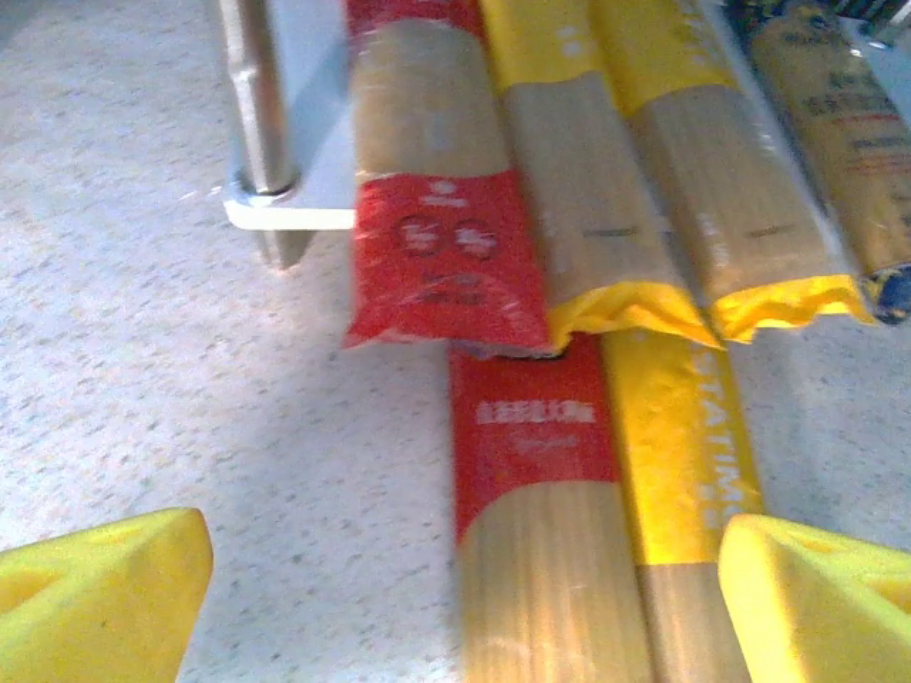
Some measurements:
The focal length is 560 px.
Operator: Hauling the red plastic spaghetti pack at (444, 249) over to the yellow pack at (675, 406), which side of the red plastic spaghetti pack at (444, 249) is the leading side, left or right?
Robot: Right
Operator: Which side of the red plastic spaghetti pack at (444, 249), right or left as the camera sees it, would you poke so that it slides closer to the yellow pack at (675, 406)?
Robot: Left
